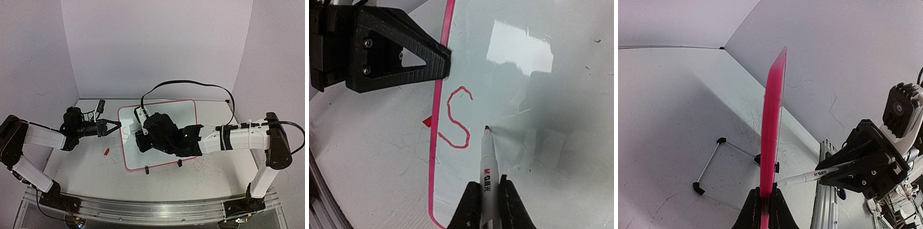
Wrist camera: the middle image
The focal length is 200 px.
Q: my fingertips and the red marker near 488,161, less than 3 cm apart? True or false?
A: True
